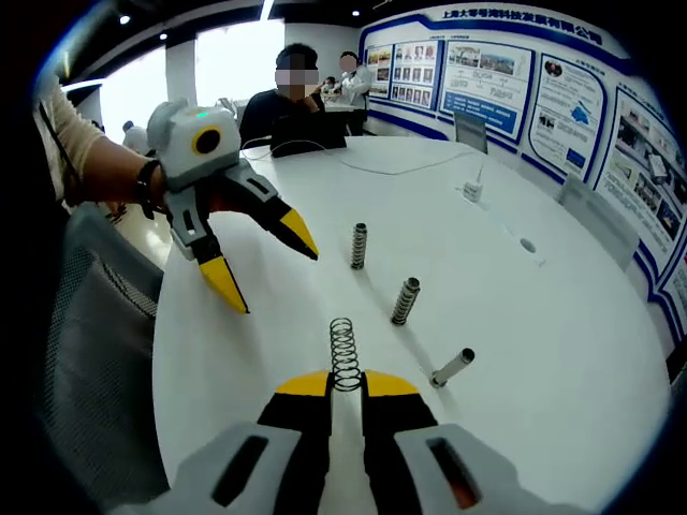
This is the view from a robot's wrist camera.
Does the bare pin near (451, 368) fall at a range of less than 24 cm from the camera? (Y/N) Y
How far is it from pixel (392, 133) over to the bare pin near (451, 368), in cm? 381.0
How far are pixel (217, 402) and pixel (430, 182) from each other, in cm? 54.2
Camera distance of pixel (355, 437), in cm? 13.7
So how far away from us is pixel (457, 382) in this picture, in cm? 16.9
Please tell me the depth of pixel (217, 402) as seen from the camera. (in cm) 14.3
